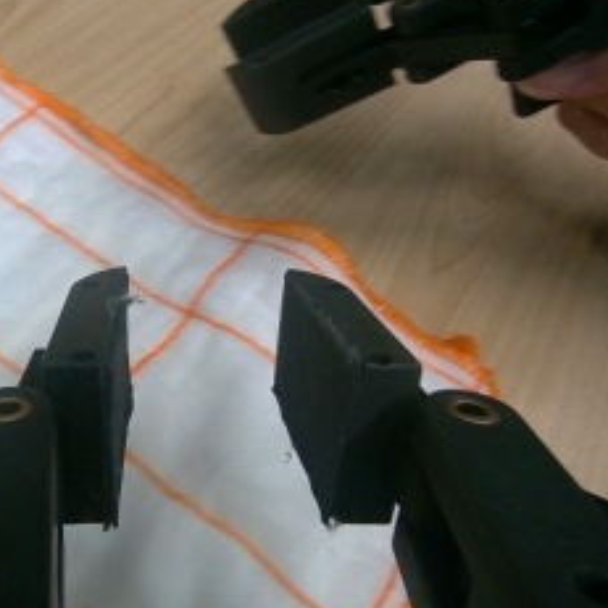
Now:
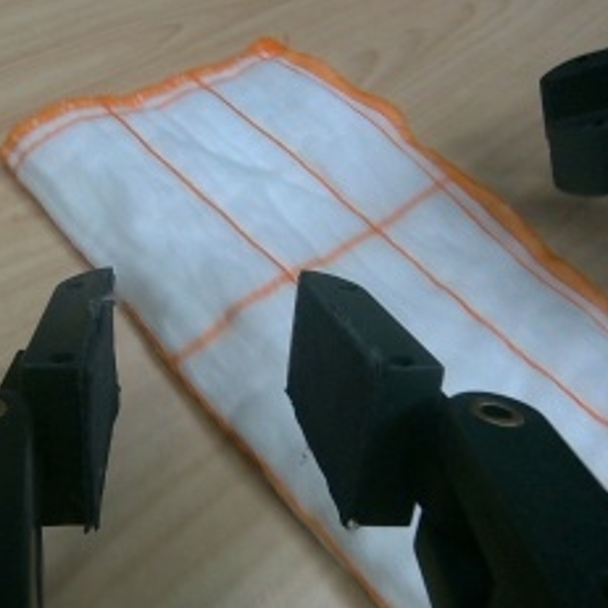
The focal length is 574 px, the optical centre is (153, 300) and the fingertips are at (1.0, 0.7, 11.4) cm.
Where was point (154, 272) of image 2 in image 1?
out of view
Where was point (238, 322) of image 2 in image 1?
out of view
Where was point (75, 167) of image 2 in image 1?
out of view
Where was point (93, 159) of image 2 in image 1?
out of view
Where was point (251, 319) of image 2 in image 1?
out of view
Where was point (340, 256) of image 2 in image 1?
out of view
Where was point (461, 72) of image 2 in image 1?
[98, 6]
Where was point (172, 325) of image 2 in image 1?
out of view
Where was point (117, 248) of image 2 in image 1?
out of view
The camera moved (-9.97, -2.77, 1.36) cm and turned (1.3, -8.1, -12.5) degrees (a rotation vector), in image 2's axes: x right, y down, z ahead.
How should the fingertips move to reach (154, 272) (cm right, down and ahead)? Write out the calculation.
Same point in image 1: out of view, so can't triangulate
Depth: about 16.4 cm
Right of the camera = (x - centre x) * depth / focal length = (154 - 153) * 16.4 / 574 = 0.0 cm
Down from the camera = (y - centre y) * depth / focal length = (272 - 300) * 16.4 / 574 = -0.8 cm
Offset = (right, down, depth) - fingertips = (0.0, -0.8, 16.4) - (1.0, 0.7, 11.4) = (-1.0, -1.5, 5.0) cm
Would closing now pinch that exact spot? no
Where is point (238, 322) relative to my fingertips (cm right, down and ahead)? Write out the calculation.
Same point in image 1: out of view, so can't triangulate
Depth: about 15.6 cm
Right of the camera = (x - centre x) * depth / focal length = (238 - 153) * 15.6 / 574 = 2.3 cm
Down from the camera = (y - centre y) * depth / focal length = (322 - 300) * 15.6 / 574 = 0.6 cm
Offset = (right, down, depth) - fingertips = (2.3, 0.6, 15.6) - (1.0, 0.7, 11.4) = (1.3, -0.1, 4.2) cm
Would closing now pinch that exact spot? no
